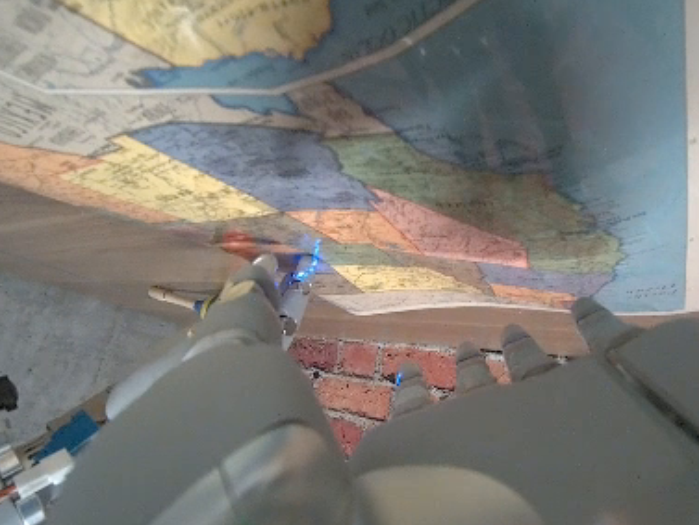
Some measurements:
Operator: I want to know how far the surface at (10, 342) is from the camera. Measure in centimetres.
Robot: Estimated at 88.0 centimetres.
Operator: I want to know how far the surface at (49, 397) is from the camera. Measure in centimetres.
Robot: Estimated at 92.4 centimetres.
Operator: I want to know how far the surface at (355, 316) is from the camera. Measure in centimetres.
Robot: Estimated at 62.6 centimetres.
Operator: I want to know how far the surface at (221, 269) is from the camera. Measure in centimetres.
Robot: Estimated at 51.7 centimetres.
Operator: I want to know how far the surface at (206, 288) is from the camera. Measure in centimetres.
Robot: Estimated at 63.7 centimetres.
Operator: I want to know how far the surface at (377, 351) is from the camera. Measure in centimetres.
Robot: Estimated at 80.1 centimetres.
